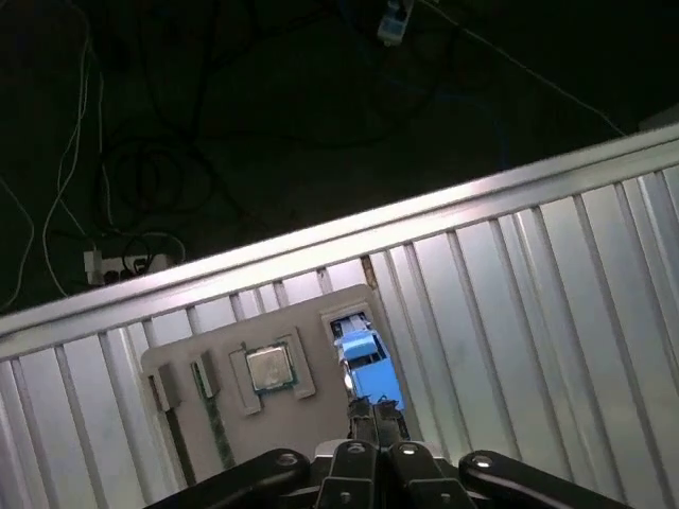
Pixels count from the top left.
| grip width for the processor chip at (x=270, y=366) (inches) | 1.3 |
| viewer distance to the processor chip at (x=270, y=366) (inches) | 13.5 |
